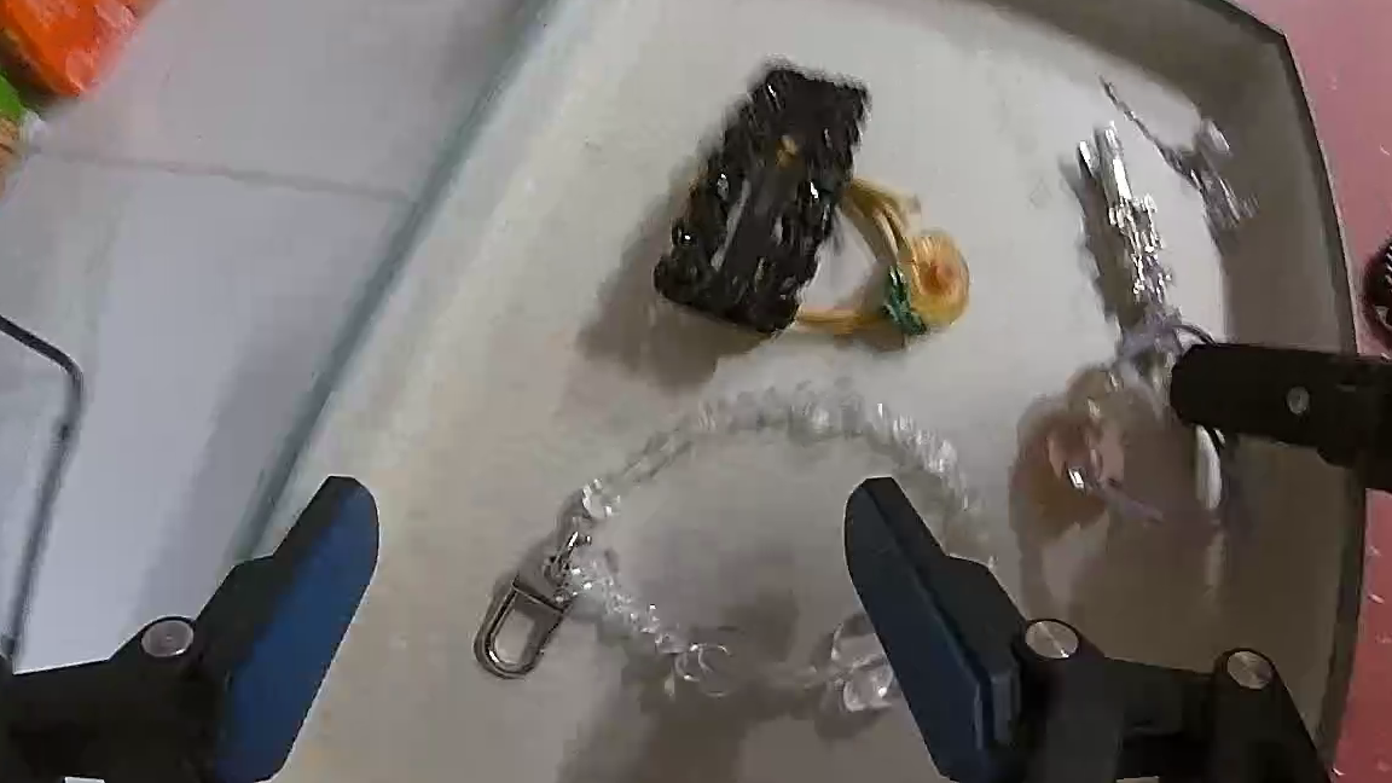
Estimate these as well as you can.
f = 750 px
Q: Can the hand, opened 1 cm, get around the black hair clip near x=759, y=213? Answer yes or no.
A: No
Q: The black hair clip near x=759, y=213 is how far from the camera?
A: Roughly 14.4 cm.
